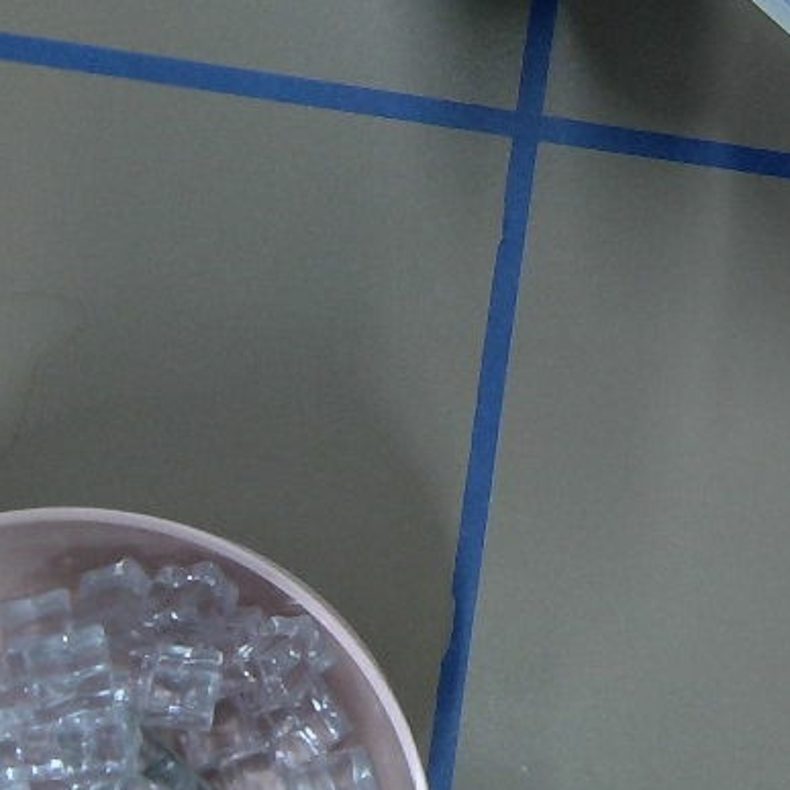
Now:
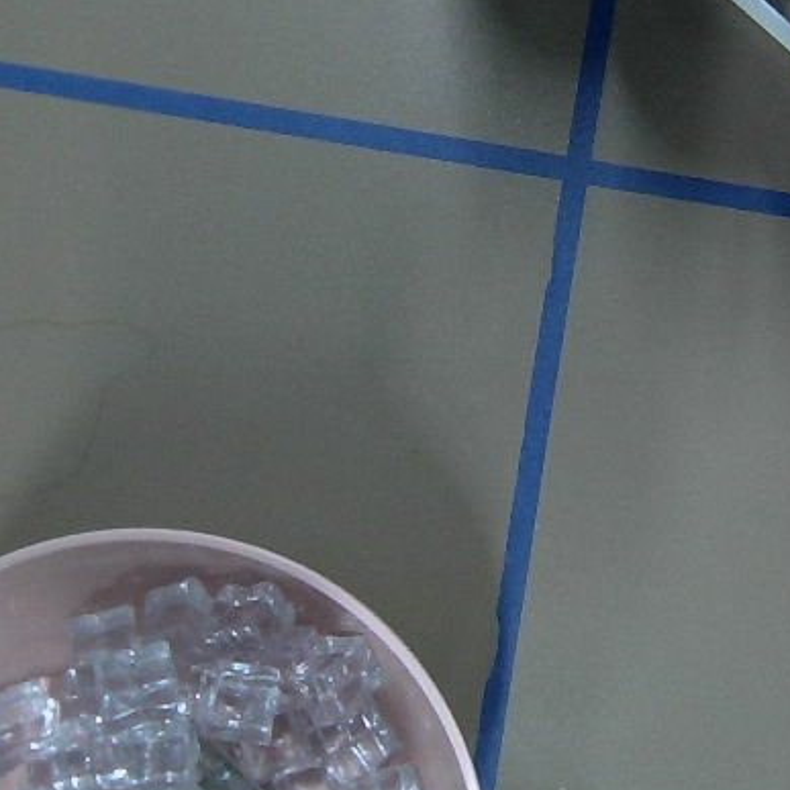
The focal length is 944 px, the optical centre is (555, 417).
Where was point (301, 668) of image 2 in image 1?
[244, 650]
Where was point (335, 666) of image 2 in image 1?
[281, 648]
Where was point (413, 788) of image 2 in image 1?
[365, 772]
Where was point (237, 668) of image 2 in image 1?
[177, 652]
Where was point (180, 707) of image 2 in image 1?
[118, 693]
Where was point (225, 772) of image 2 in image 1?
[169, 762]
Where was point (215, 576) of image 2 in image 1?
[152, 557]
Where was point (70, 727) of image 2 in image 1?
[3, 717]
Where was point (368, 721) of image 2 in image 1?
[318, 703]
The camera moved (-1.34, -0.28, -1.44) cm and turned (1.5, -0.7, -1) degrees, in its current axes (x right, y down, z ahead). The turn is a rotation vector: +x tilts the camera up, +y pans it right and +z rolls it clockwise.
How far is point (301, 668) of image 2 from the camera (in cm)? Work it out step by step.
In image 1: (244, 650)
Lens distortion: small
Corrected for the turn = (244, 650) rotated by (-1.5, 0.7, 1) degrees = (250, 670)
Disparity in x = 250 − 301 = -51 px
Pixels from centre = 250 − 555 = -305 px
Depth = (focal length × move right − pixels from centre × move ahead) ÷ disparity = (944 × (-1.34) − (-305) × (-1.44)) ÷ (-51) = (-1264.96 − 439.2) ÷ (-51) = -1704.16 ÷ (-51) = 33.4 cm
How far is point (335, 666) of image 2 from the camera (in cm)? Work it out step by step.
In image 1: (281, 648)
Lens distortion: small
Corrected for the turn = (281, 648) rotated by (-1.5, 0.7, 1) degrees = (287, 669)
Disparity in x = 287 − 335 = -48 px
Pixels from centre = 287 − 555 = -268 px
Depth = (focal length × move right − pixels from centre × move ahead) ÷ disparity = (944 × (-1.34) − (-268) × (-1.44)) ÷ (-48) = (-1264.96 − 385.92) ÷ (-48) = -1650.88 ÷ (-48) = 34.4 cm
